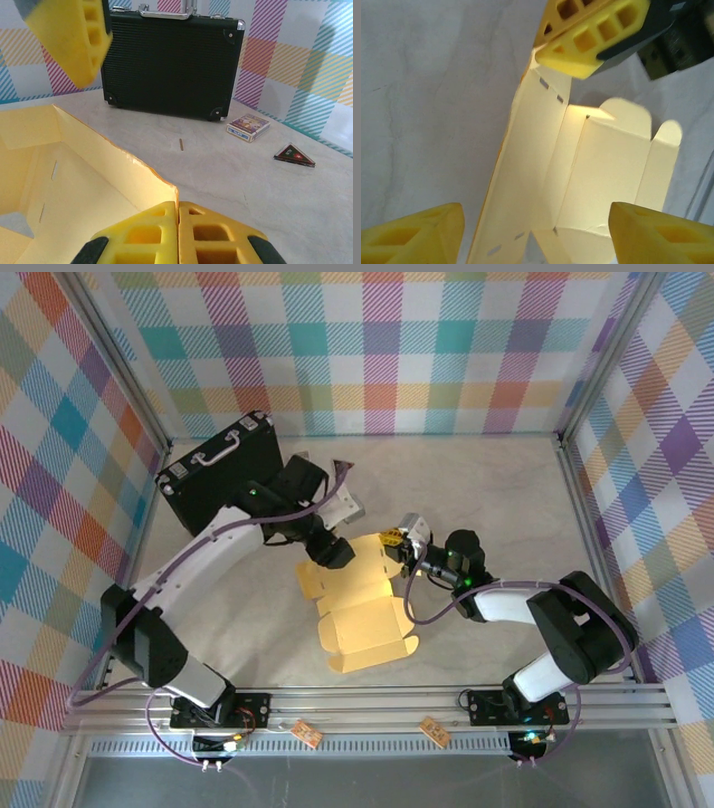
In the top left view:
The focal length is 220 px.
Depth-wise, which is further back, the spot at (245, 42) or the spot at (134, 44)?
The spot at (245, 42).

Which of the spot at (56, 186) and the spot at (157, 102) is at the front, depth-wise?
The spot at (56, 186).

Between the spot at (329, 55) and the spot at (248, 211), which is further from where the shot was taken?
The spot at (329, 55).

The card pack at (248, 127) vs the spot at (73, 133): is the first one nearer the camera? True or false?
False.

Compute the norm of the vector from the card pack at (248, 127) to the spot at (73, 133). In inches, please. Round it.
15 inches.

